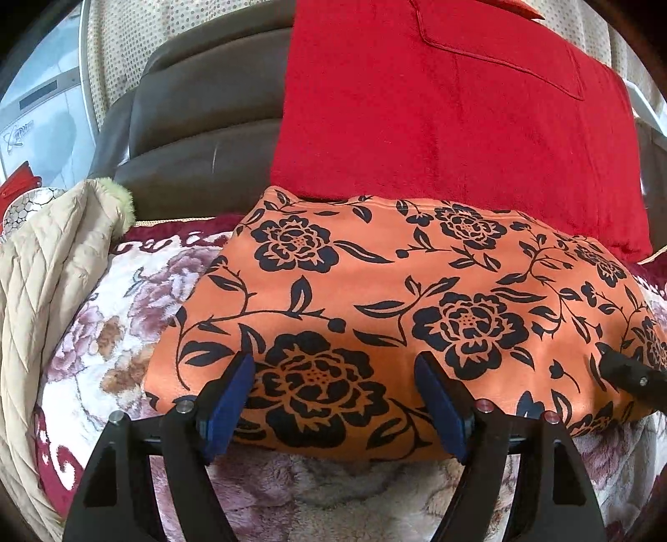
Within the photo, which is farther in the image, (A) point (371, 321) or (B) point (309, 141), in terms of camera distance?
(B) point (309, 141)

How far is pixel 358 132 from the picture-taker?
1.014 ft

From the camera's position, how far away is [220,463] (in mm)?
103

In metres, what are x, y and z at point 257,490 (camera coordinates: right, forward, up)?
(-0.038, 0.097, -0.104)

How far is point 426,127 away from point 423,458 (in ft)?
1.26

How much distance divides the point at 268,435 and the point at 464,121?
43.5 cm

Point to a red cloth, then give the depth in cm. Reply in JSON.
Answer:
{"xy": [450, 104], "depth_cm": 28.6}

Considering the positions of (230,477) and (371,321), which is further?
(371,321)

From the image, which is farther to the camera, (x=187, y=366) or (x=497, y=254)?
(x=497, y=254)

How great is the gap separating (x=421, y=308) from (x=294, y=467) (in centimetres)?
11.8

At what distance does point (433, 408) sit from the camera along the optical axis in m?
0.09

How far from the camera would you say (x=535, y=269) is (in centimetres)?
16.3

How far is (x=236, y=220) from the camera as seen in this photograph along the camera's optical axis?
1.066 feet

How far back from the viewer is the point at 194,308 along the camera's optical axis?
14.1 cm

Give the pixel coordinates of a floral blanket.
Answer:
(96, 342)

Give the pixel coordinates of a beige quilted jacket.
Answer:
(46, 284)

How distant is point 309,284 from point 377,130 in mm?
269

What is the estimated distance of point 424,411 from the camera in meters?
0.10

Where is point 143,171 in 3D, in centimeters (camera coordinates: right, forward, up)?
(-37.3, 36.9, 22.6)

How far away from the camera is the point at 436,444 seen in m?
0.09
